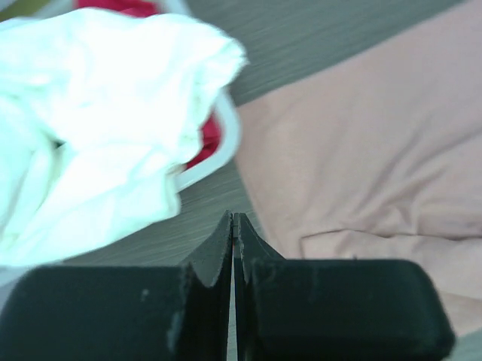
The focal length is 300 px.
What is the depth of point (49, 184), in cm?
28.1
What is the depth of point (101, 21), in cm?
27.8
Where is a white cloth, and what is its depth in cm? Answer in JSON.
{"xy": [121, 88], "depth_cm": 26.7}
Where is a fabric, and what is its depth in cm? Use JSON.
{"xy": [358, 159], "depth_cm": 32.3}
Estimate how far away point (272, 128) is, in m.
0.352
